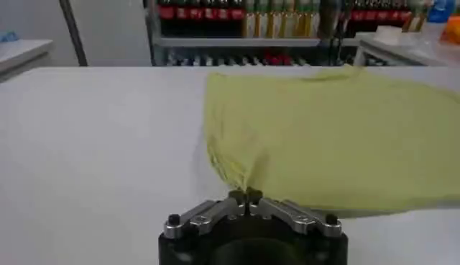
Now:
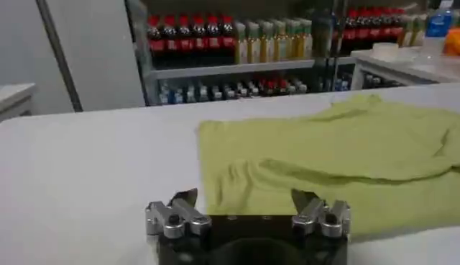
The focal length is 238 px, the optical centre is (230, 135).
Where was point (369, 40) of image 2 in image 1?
[375, 23]
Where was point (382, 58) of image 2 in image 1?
[384, 41]
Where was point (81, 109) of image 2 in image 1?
hidden
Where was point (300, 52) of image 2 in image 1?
[307, 30]
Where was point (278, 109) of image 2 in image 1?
[276, 77]
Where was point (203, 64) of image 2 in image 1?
[211, 35]
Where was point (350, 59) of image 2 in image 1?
[354, 41]
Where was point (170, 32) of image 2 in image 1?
[180, 0]
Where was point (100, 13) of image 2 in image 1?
out of view
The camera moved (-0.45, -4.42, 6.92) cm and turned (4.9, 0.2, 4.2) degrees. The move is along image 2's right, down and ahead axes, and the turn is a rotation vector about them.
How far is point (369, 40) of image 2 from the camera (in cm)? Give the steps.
Match in image 1: (375, 23)
Lens distortion: small
With the camera's turn undone = (375, 23) rotated by (-4.9, -0.2, -4.2) degrees = (361, 37)
Disparity in x = 361 - 369 = -8 px, too small to triangulate
Estimated depth ≈ 134.3 cm
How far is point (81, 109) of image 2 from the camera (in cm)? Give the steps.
Match in image 1: hidden, so can't triangulate
Estimated depth ≈ 179.7 cm
